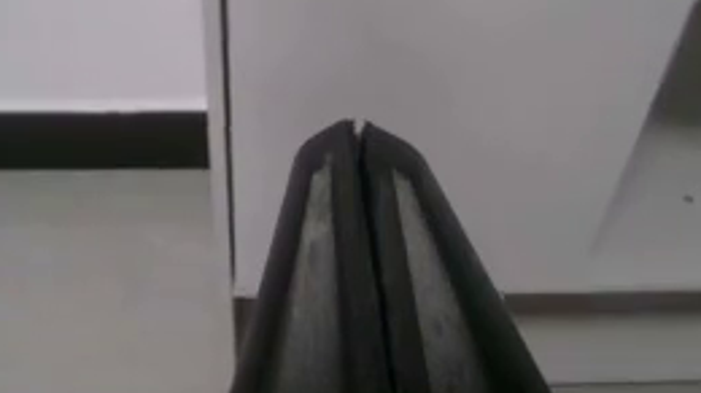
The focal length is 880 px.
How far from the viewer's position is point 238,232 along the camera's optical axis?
1.461 feet

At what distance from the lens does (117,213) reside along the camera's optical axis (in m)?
0.643

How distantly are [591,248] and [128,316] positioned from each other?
30.6 cm

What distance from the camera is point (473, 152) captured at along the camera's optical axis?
1.384ft

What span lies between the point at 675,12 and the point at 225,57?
7.46 inches

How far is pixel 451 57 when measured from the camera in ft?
1.246

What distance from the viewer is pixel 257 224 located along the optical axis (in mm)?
444

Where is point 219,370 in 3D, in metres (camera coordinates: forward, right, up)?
(0.579, -0.088, -0.116)

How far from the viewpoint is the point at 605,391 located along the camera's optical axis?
23.97 inches

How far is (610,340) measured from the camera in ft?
2.029

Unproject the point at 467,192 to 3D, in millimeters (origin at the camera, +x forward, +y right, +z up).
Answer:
(441, 57, 2)

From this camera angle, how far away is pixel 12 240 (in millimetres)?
620

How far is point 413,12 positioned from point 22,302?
14.70 inches

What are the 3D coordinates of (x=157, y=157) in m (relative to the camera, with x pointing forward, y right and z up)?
(0.661, -0.149, 0.030)

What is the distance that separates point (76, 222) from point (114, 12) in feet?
0.520

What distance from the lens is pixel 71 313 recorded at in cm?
59.1
